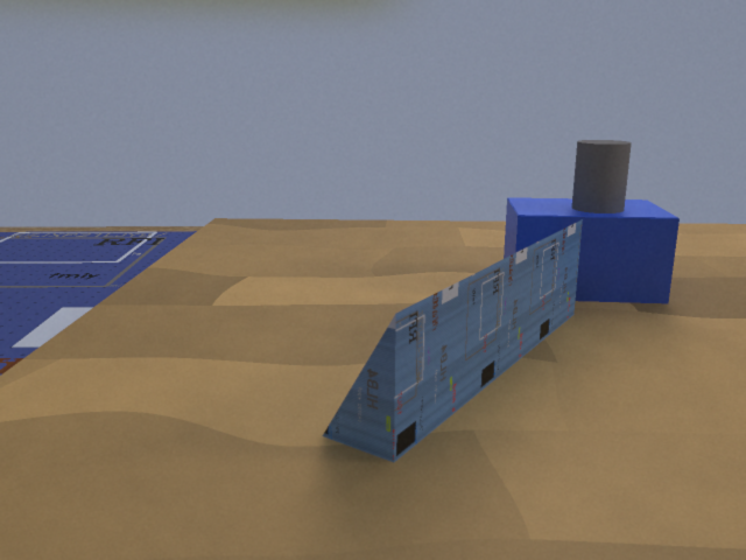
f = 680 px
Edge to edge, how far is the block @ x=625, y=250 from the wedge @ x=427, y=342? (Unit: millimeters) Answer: 7
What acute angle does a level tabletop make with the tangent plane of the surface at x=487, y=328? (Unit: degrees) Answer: 90
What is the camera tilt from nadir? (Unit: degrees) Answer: 73
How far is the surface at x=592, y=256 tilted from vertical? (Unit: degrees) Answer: 0
